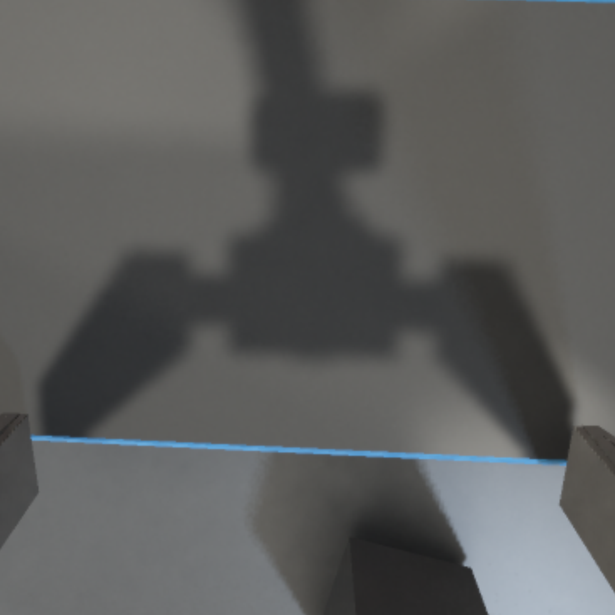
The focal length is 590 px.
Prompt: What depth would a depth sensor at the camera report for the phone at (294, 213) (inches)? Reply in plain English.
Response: 3.7 in or so.

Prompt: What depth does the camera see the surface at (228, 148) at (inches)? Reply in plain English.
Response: 3.6 in, roughly.

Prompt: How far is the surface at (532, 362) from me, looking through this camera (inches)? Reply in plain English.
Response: Looks like 3.9 in.

